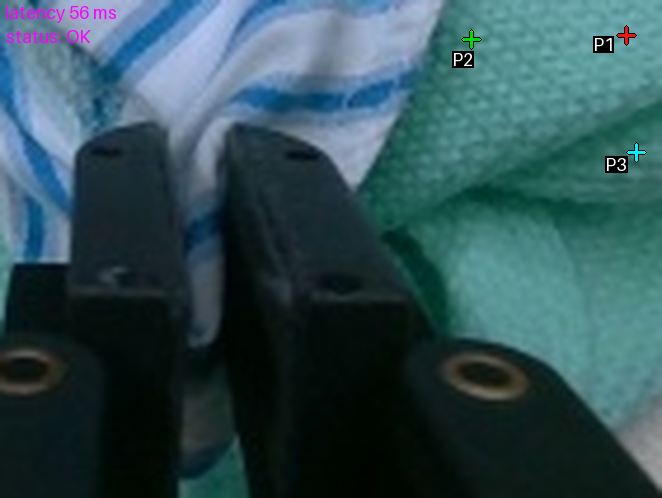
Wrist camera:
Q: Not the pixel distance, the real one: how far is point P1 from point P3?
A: 0.7 in
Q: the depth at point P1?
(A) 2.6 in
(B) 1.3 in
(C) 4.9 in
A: C
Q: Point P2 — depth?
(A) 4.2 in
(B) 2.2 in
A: A
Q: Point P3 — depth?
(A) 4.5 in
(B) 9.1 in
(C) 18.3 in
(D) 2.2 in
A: A
